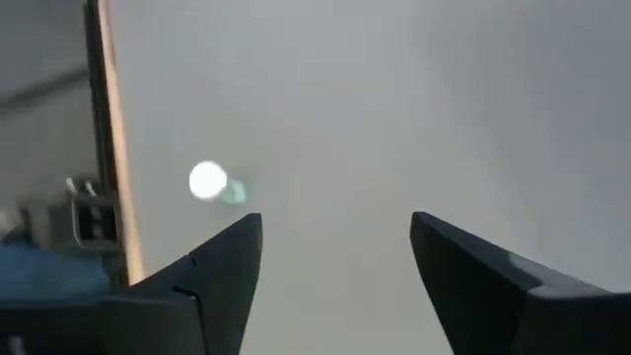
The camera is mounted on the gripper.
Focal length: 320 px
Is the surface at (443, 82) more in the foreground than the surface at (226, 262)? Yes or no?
no
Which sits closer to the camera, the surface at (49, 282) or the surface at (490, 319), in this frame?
the surface at (490, 319)
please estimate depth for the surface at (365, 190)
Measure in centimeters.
approx. 27.3 centimetres
